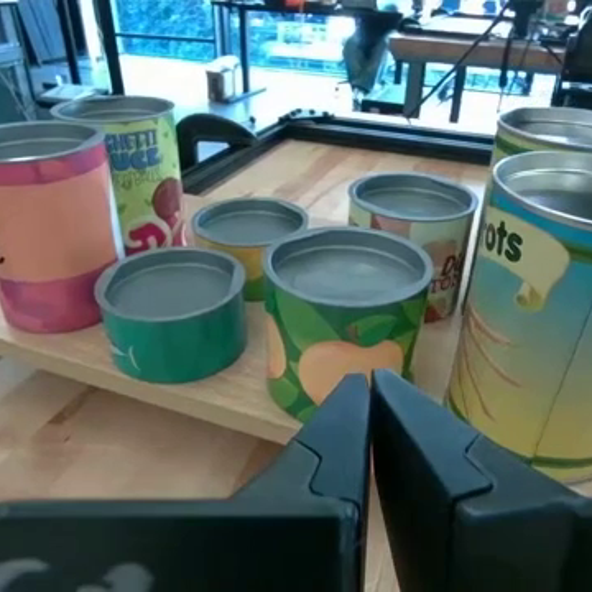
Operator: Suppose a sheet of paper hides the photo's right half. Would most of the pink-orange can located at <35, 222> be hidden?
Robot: no
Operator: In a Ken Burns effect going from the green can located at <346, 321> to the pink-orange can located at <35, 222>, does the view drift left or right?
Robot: left
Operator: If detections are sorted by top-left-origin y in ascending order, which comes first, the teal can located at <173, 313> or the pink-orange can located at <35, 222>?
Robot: the pink-orange can
